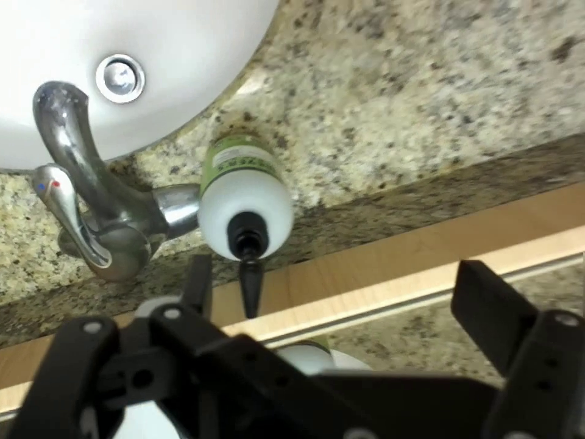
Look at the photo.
nearer item, the faucet at pixel (x=109, y=203) vs the spot at pixel (x=223, y=261) = faucet at pixel (x=109, y=203)
nearer item, the spot at pixel (x=75, y=331) vs the spot at pixel (x=298, y=285) = spot at pixel (x=75, y=331)
nearer item, the spot at pixel (x=117, y=209) vs the spot at pixel (x=142, y=354) = spot at pixel (x=142, y=354)
the spot at pixel (x=173, y=53) observed depth (metres) = 0.376
distance from the faucet at pixel (x=109, y=203) to the spot at pixel (x=331, y=217) (metres) = 0.199
Distance (the spot at pixel (x=298, y=285), the spot at pixel (x=117, y=209)) (metres) = 0.158
